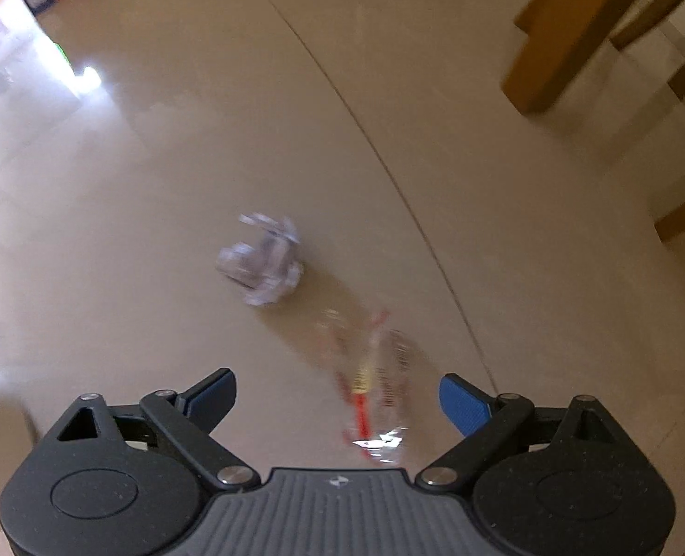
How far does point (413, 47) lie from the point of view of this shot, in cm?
38.8 cm
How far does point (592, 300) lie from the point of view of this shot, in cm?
32.5 cm
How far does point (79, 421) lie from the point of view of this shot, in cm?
6.7 cm
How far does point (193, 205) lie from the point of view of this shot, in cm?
32.4 cm
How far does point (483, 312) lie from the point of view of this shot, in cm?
31.7 cm
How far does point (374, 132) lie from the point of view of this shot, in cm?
35.5 cm
